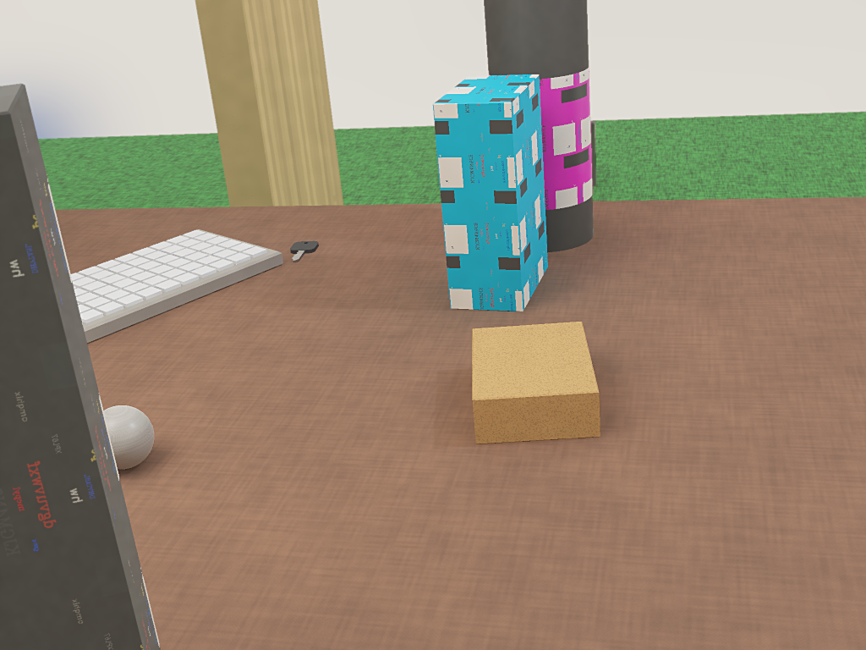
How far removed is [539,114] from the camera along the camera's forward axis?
870 millimetres

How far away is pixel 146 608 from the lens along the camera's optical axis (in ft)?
1.488

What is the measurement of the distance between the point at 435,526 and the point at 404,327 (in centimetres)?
27.2

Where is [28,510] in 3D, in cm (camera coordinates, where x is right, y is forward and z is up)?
(-14.4, 38.2, -6.6)

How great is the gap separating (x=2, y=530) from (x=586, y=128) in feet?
2.203

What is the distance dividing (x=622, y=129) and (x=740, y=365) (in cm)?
431.5

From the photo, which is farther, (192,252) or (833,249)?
(192,252)

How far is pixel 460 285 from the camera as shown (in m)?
0.850

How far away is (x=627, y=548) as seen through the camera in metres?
0.555

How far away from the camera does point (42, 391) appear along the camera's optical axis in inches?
14.44

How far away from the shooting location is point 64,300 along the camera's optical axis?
1.233 feet

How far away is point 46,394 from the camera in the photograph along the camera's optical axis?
0.368m

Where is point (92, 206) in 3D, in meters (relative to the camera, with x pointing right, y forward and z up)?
(-1.429, 4.492, 0.499)

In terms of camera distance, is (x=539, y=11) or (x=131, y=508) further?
(x=539, y=11)

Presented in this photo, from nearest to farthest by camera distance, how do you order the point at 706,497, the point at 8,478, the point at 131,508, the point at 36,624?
the point at 8,478 → the point at 36,624 → the point at 706,497 → the point at 131,508

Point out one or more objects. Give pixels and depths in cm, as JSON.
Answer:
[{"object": "key", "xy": [303, 249], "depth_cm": 101.6}, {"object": "box", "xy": [534, 383], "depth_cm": 66.2}]

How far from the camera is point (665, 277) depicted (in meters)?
0.884

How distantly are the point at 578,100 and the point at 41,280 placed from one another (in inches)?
25.40
